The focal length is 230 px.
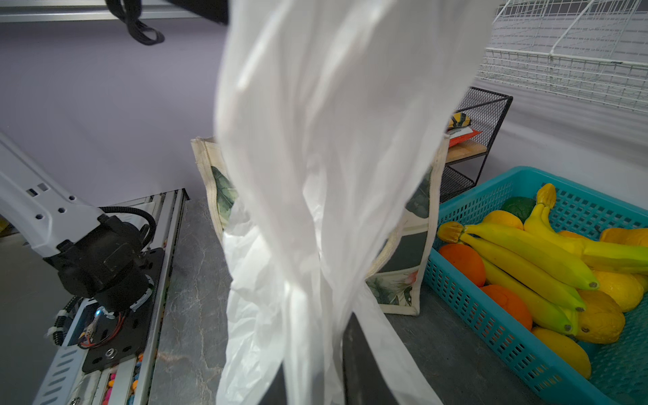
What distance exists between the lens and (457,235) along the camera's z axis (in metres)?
0.382

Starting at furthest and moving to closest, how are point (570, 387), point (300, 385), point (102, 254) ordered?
point (102, 254) > point (570, 387) > point (300, 385)

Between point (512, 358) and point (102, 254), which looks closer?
point (512, 358)

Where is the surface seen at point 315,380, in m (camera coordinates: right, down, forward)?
(-0.003, 0.049, 0.064)

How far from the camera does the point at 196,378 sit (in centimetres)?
30.3

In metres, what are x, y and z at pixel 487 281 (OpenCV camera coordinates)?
(0.254, 0.130, 0.362)

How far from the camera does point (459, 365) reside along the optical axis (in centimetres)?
30.0

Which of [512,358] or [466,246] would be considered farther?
[466,246]

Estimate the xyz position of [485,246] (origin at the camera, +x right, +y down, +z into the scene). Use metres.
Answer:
(0.259, 0.080, 0.374)

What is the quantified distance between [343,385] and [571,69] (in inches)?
16.44

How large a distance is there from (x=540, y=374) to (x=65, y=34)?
89.0 cm

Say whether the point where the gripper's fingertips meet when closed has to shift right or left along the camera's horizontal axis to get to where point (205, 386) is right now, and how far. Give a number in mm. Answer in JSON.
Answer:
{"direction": "left", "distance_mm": 159}

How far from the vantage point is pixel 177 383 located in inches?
11.80

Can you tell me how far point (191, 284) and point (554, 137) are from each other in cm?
73.6

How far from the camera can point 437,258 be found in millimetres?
304

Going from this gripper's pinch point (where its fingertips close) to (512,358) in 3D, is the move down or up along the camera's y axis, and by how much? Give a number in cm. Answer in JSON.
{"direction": "down", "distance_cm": 13.5}

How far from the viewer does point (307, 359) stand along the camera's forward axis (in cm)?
6.7

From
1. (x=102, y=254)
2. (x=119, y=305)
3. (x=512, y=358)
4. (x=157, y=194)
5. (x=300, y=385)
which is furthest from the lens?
(x=157, y=194)

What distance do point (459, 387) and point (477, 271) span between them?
0.144m

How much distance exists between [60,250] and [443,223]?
526 millimetres

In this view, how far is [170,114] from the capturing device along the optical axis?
0.555 meters

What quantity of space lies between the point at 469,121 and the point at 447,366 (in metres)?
0.381

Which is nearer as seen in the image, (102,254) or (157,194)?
(102,254)

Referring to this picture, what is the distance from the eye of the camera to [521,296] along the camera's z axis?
31.1 cm

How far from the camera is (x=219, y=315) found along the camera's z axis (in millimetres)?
368

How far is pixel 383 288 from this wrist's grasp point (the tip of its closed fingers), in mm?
272

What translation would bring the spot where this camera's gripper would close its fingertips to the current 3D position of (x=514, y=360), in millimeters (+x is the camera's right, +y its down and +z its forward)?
(224, 135, 177)
